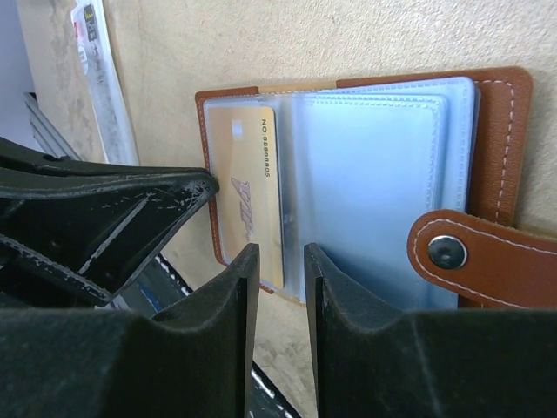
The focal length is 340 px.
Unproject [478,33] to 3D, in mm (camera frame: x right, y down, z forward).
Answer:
(52, -48, 90)

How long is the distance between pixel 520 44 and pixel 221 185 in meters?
0.14

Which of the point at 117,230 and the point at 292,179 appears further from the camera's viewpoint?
the point at 117,230

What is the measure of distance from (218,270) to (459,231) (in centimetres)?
17.2

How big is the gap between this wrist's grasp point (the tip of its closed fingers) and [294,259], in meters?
0.01

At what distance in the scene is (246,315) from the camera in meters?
0.10

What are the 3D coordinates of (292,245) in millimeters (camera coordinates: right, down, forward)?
(4, 14, 158)

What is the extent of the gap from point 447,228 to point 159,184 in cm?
13.5

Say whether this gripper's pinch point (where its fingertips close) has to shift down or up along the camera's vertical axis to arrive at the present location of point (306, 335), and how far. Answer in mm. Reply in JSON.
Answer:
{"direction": "down", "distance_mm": 49}

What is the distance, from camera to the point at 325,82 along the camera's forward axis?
0.424 ft

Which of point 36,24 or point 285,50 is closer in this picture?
point 285,50

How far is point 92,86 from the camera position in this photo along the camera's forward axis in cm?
29.9

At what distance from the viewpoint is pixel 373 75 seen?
114 mm

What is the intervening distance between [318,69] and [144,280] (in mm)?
298

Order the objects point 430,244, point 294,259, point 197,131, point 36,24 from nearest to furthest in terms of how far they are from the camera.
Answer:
point 430,244
point 294,259
point 197,131
point 36,24

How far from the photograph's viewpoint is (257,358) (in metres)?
0.23

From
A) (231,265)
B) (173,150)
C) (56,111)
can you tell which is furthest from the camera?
(56,111)

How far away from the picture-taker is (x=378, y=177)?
0.11 metres

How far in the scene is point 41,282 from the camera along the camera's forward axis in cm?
16.7

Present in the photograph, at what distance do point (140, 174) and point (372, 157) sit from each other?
0.12 metres

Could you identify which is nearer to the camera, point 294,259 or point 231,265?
point 231,265

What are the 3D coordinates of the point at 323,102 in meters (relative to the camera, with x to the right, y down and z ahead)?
(0.014, -0.040, 0.123)

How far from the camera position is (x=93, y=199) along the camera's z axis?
0.16 m

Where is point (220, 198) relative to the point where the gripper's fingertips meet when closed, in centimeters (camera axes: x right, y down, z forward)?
(-3.4, -2.4, 4.1)

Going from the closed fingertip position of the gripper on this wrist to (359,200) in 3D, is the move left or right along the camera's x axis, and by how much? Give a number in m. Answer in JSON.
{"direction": "right", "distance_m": 0.028}

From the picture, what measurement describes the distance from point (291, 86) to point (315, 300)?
8.9 centimetres

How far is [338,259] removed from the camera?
140 millimetres
